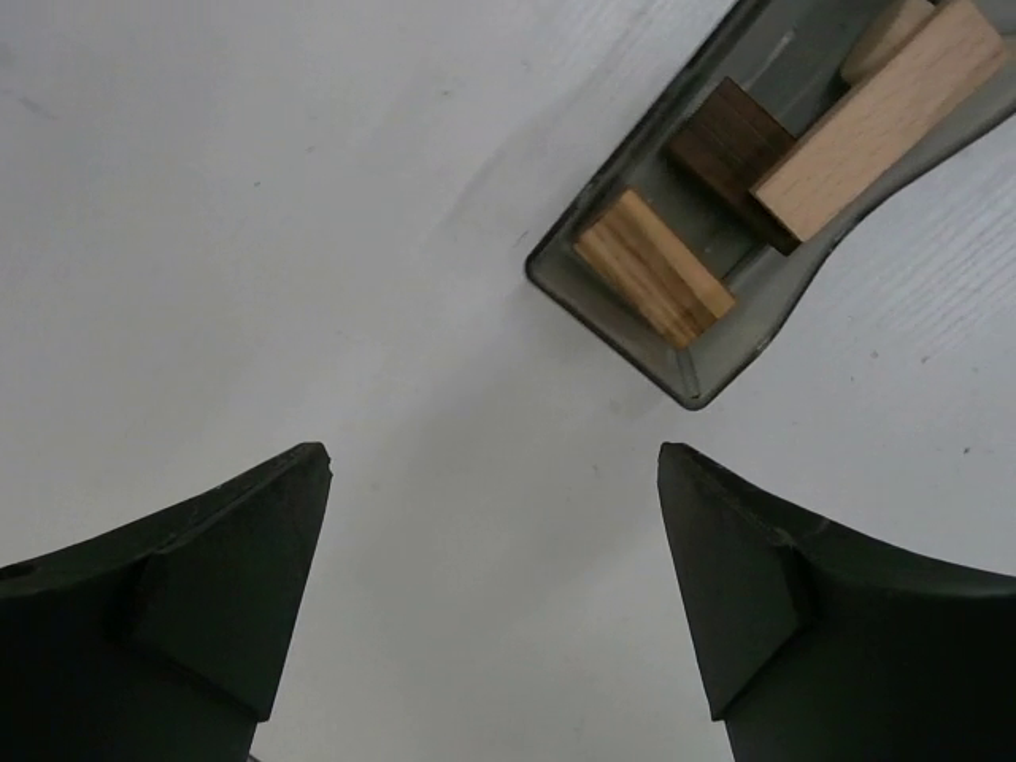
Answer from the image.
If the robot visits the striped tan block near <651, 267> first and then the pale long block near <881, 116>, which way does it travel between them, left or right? Right.
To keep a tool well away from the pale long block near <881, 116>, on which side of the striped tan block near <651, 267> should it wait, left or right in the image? Left.
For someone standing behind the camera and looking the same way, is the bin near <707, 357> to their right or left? Right.
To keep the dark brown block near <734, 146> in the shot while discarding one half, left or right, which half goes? Left.
